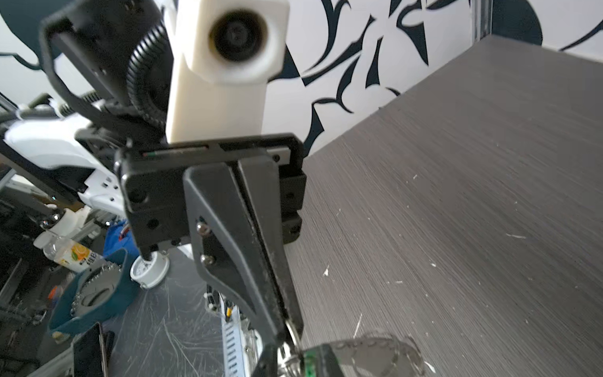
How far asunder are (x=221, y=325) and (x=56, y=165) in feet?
1.188

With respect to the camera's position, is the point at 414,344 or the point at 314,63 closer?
the point at 414,344

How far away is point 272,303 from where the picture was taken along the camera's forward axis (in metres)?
0.099

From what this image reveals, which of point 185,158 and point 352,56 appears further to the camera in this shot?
point 352,56

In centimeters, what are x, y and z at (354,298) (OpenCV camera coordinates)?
(8.6, 17.0, 43.0)

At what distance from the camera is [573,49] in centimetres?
56.7

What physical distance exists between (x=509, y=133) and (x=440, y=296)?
31.8 cm

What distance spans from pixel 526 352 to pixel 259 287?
1.223ft

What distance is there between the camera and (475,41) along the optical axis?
2.474 ft

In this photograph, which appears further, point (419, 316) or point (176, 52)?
point (419, 316)

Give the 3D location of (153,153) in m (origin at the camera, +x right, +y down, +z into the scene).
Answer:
(-0.073, -0.016, 0.131)

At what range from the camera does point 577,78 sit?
0.506 meters

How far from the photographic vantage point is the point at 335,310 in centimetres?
43.2

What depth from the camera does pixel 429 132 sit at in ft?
1.913

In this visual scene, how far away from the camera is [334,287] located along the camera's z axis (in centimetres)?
45.9

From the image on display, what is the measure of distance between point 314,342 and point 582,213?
0.416 metres

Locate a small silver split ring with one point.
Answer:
(292,365)

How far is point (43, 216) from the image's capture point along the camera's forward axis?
1.023 m
